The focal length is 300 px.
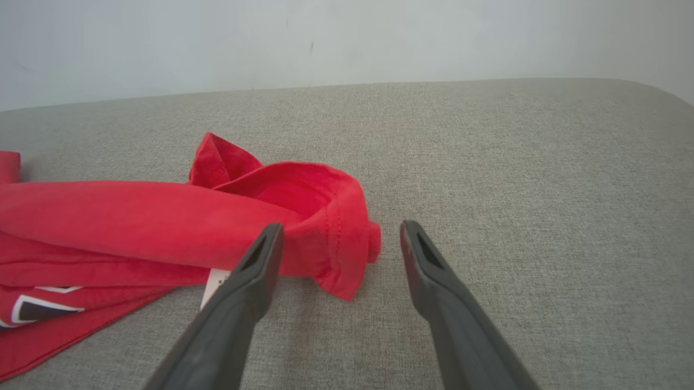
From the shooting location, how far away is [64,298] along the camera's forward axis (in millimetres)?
137

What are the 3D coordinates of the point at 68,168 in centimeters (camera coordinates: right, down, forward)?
(-23.3, -2.3, 24.5)

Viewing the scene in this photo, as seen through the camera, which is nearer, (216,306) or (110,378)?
(216,306)

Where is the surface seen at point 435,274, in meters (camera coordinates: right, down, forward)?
(0.026, 0.023, 0.082)

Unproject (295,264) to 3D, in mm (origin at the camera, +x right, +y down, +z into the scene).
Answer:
(-23, 32, 133)

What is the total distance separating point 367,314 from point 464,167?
12.8cm

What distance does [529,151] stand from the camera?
0.219 metres

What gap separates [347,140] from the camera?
24.3cm

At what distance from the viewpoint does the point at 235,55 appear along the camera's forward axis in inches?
19.30

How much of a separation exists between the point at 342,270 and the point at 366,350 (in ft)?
0.127

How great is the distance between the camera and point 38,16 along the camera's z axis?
477 millimetres

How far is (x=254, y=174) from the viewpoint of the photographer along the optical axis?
0.161m

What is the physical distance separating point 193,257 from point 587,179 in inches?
9.56

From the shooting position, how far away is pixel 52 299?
0.134 metres

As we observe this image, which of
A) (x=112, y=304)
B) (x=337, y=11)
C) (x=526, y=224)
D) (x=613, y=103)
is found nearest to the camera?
(x=112, y=304)

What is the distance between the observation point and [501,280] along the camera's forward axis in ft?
0.477

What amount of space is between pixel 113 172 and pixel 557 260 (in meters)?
0.315

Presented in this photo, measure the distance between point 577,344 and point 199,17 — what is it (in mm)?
574

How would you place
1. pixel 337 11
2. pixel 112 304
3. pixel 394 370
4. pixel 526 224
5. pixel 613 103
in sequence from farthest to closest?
pixel 337 11
pixel 613 103
pixel 526 224
pixel 112 304
pixel 394 370

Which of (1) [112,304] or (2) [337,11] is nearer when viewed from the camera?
(1) [112,304]

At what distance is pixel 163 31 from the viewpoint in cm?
47.8

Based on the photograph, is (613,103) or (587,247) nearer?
(587,247)

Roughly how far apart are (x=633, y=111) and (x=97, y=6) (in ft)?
2.327
